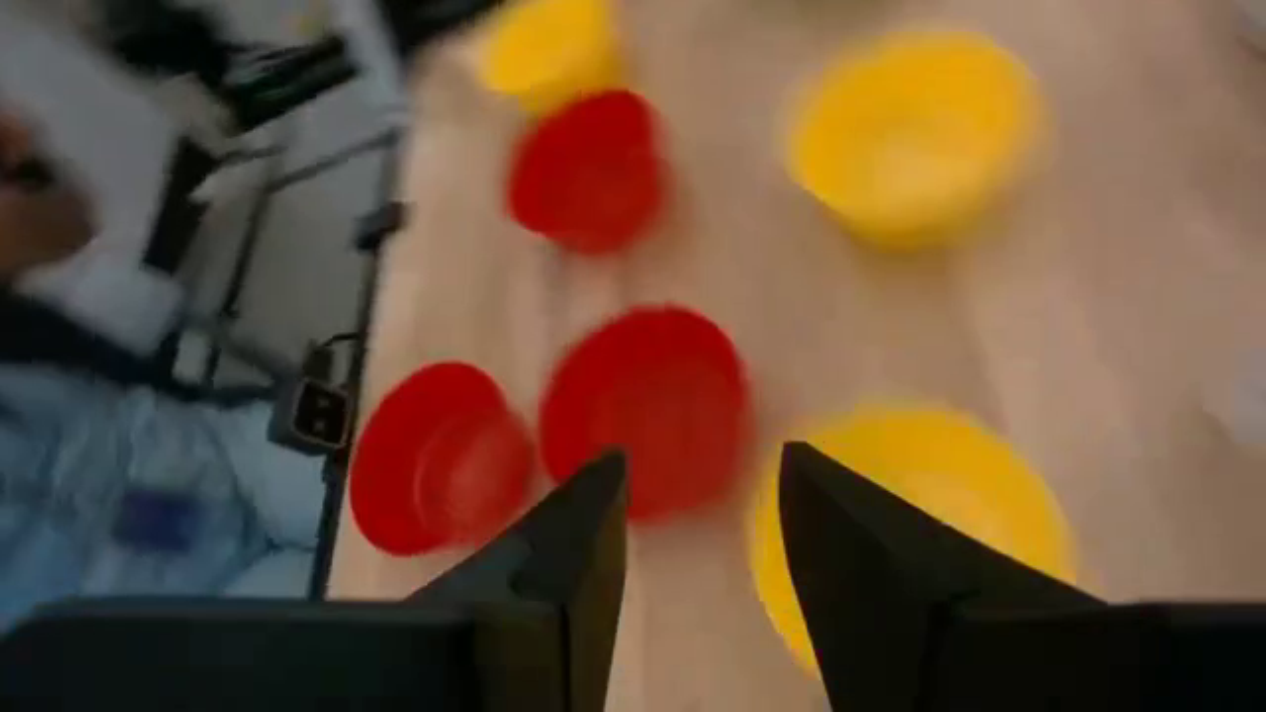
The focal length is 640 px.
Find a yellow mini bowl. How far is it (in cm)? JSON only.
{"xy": [916, 121], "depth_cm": 37.0}
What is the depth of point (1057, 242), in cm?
31.8
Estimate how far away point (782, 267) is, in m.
0.379
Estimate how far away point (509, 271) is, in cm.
47.7
